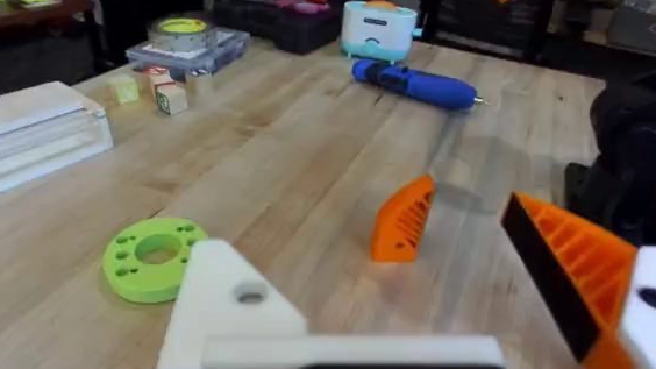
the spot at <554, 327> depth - 14.0 inches
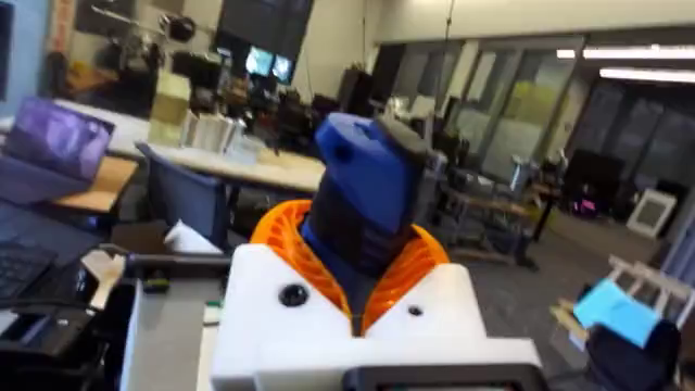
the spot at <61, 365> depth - 13.7 inches
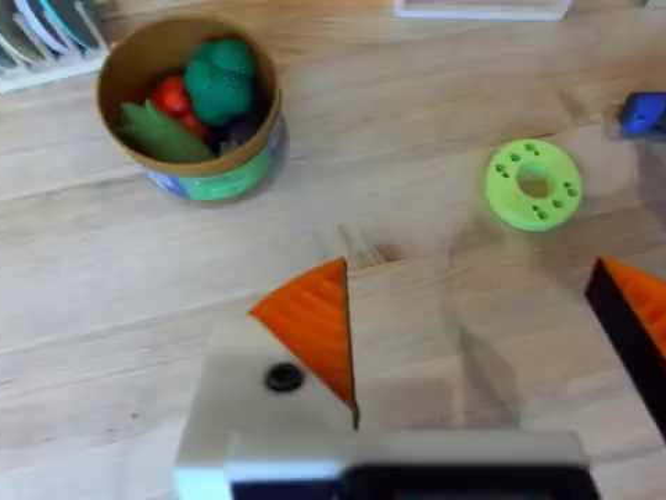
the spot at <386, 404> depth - 16.4 inches
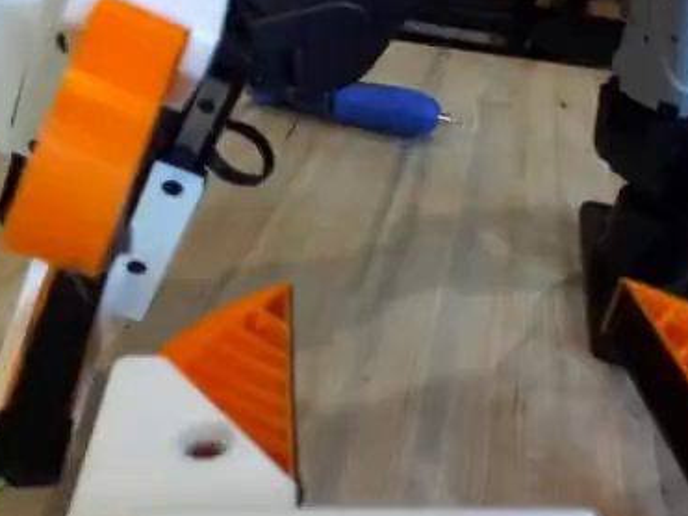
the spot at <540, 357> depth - 17.1 inches
